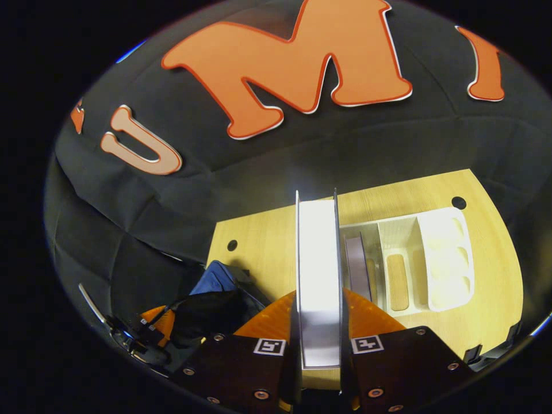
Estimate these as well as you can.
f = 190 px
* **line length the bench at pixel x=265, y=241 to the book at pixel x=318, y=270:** 0.53 metres
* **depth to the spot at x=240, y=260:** 0.66 metres
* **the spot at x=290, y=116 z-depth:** 0.30 metres
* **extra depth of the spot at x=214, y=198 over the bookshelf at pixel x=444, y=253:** 0.40 metres
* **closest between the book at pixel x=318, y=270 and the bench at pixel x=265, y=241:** the book
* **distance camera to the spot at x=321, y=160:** 0.42 metres
